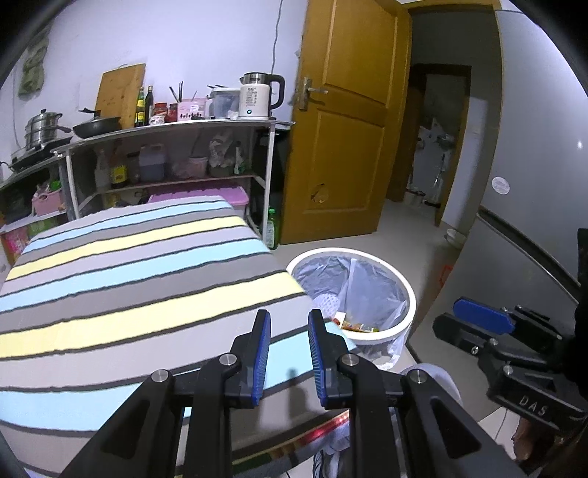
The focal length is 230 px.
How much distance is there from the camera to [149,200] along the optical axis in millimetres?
989

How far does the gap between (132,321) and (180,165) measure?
1138 mm

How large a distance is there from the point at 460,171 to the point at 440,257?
109.0 cm

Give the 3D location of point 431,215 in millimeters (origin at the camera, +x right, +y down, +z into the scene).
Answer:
(1869, -557, 2564)

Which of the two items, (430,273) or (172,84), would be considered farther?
(430,273)

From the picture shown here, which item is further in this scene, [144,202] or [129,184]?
[144,202]

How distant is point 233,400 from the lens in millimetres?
63

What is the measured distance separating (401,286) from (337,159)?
103.2 centimetres

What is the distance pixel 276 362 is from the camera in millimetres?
200

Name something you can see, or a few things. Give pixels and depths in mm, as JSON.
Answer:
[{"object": "kettle", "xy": [257, 96], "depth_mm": 788}, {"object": "striped table", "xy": [129, 279], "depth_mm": 260}, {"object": "wooden door", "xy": [349, 121], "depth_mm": 1103}, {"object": "white round trash bin", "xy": [404, 291], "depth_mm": 391}]

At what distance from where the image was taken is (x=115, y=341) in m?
0.178

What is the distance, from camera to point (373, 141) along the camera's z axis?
1.250 metres

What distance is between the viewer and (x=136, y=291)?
24.6 cm

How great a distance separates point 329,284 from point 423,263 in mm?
1280

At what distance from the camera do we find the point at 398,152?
2.381 meters

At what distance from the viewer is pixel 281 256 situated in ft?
4.238

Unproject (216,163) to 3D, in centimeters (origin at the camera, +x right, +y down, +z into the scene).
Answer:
(-42.2, -52.8, 114.6)

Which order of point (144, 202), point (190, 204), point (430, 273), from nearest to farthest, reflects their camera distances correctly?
point (190, 204), point (144, 202), point (430, 273)
